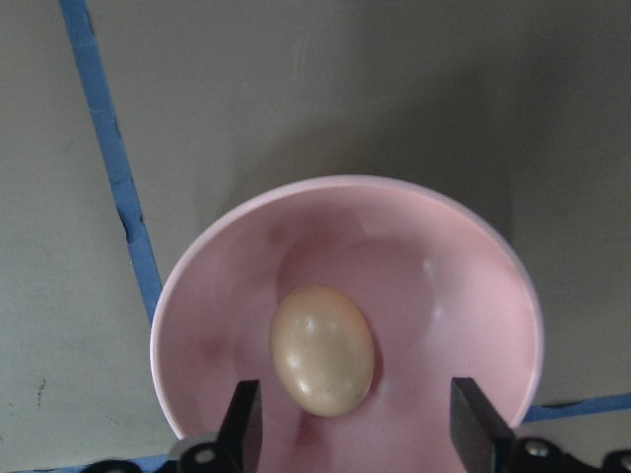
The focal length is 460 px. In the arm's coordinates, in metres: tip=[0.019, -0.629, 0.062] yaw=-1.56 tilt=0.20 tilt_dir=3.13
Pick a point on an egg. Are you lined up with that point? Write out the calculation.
Egg: pixel (320, 340)
Where the gripper would land: (349, 364)
Gap right in the image: about -0.011 m
Gap up in the image: about 0.010 m
Image right, in the arm's axes = (cos(yaw), sin(yaw)) = (cos(-1.56), sin(-1.56)) = (0.011, -1.000)
Image up, in the arm's axes = (-sin(yaw), cos(yaw)) = (1.000, 0.011)
Move = gap right * image right + gap up * image up = -0.011 * (0.011, -1.000) + 0.010 * (1.000, 0.011) = (0.010, 0.011) m
Goal = tip + move = (0.019, -0.629) + (0.010, 0.011) = (0.029, -0.618) m
Length of the move = sqrt(0.010^2 + 0.011^2) = 0.015 m
Lined up (within 0.02 m)? 0.015 < 0.02, so yes
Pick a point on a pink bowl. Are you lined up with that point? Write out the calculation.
Pink bowl: pixel (444, 293)
Where the gripper would land: (349, 364)
Gap right in the image: about 0.040 m
Gap up in the image: about 0.024 m
Image right, in the arm's axes = (cos(yaw), sin(yaw)) = (cos(-1.56), sin(-1.56)) = (0.011, -1.000)
Image up, in the arm's axes = (-sin(yaw), cos(yaw)) = (1.000, 0.011)
Move = gap right * image right + gap up * image up = 0.040 * (0.011, -1.000) + 0.024 * (1.000, 0.011) = (0.024, -0.040) m
Goal = tip + move = (0.019, -0.629) + (0.024, -0.040) = (0.043, -0.669) m
Length of the move = sqrt(0.024^2 + (-0.040)^2) = 0.047 m
Lined up (within 0.02 m)? 0.047 >= 0.02, so no
